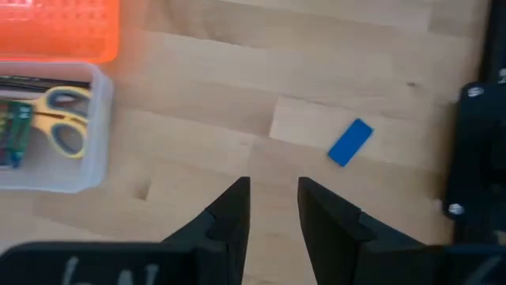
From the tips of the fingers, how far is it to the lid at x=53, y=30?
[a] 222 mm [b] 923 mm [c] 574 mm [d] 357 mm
d
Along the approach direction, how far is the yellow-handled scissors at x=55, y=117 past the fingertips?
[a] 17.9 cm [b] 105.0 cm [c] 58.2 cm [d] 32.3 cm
a
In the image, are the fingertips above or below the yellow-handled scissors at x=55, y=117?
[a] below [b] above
a
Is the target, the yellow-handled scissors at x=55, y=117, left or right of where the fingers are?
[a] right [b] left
b
